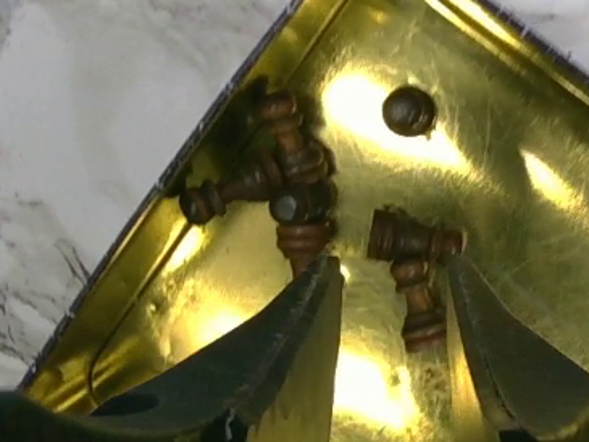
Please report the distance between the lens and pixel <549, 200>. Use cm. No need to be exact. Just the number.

20

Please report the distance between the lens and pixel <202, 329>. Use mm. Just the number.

234

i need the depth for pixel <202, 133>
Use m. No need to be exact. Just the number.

0.18

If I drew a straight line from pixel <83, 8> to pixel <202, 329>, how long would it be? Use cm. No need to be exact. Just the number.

11

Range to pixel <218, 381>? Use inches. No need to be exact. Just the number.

3

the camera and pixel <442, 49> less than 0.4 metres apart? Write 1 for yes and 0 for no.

1

